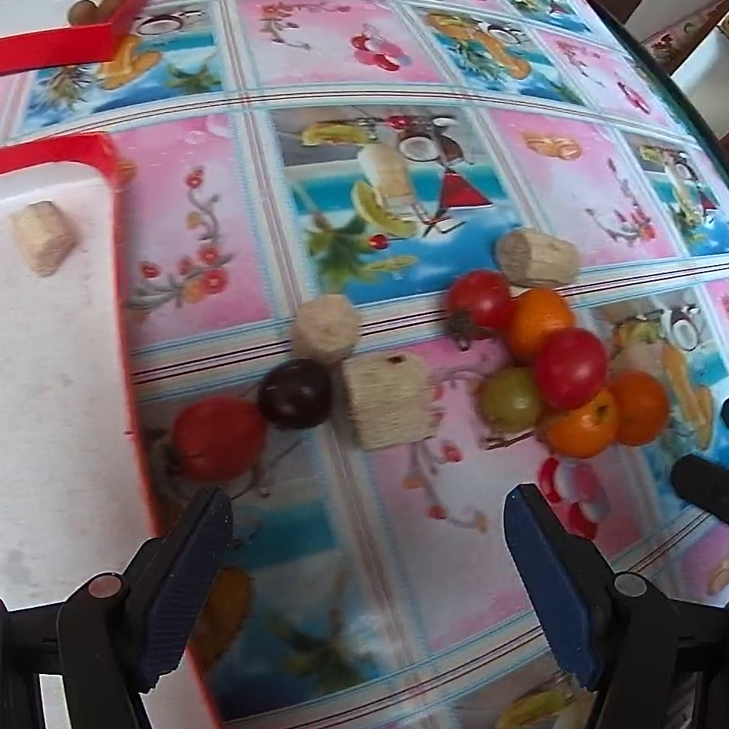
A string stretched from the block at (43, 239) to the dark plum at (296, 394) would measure twelve centimetres.
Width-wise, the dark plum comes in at three centimetres.
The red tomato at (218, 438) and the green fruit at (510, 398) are eleven centimetres apart.
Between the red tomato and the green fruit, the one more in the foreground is the red tomato.
